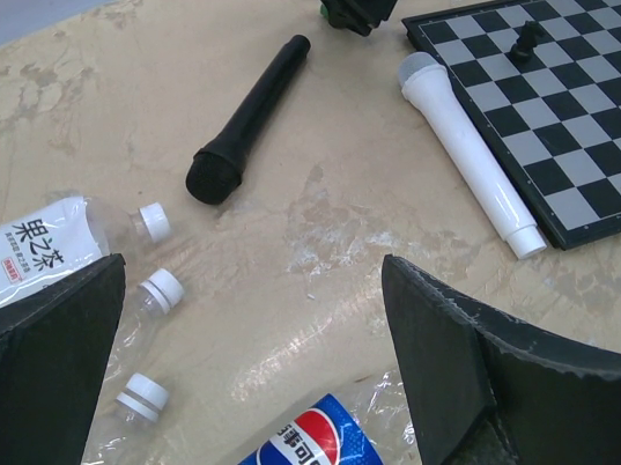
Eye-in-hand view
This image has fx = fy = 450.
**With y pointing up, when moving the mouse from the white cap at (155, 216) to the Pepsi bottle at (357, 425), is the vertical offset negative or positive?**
negative

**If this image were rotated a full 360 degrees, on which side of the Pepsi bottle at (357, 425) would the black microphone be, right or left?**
left

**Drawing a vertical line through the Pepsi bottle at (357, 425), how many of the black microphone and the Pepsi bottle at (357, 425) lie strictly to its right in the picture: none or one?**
none

